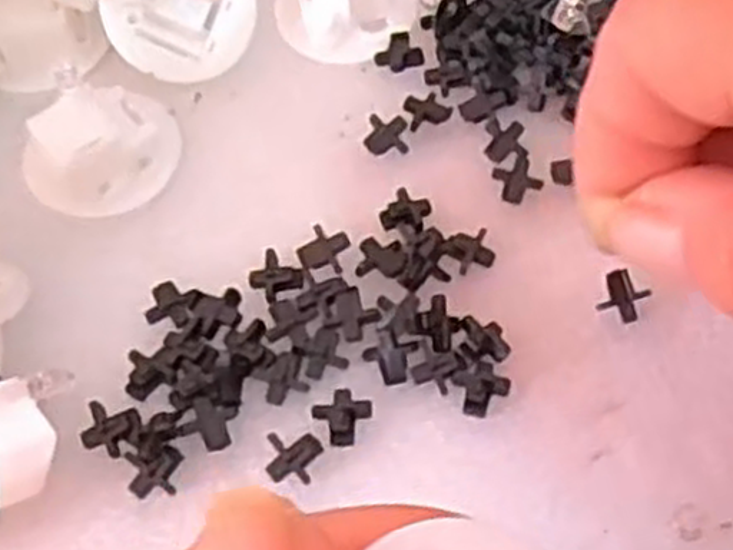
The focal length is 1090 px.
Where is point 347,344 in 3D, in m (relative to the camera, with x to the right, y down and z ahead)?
(-0.004, 0.013, 0.212)

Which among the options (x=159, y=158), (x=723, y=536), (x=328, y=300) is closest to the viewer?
(x=723, y=536)

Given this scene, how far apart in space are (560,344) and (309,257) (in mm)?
53

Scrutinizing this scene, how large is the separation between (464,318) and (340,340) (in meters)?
0.025

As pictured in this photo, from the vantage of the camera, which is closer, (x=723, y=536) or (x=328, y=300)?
(x=723, y=536)

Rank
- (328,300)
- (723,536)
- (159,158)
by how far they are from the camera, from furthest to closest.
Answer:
(159,158)
(328,300)
(723,536)

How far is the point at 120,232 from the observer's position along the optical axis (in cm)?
23.2

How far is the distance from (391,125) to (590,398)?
7.4 centimetres

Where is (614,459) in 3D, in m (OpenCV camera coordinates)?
(0.046, 0.034, 0.200)

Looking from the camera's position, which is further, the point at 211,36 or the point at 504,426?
the point at 211,36

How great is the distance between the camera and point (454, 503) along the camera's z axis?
0.198 meters

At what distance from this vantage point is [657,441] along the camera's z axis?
0.202m

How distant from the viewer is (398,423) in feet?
0.675

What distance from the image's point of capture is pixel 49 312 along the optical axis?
0.221 metres

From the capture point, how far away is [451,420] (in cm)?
20.6

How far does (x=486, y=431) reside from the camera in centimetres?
20.4

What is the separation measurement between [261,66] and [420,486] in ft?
0.348

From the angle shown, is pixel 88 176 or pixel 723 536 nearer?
pixel 723 536

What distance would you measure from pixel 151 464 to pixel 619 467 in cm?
8.5

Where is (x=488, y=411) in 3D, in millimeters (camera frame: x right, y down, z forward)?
(23, 26, 206)

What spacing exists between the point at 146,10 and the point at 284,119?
1.51 inches

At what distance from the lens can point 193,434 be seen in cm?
20.5

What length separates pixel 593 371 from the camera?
0.210 meters
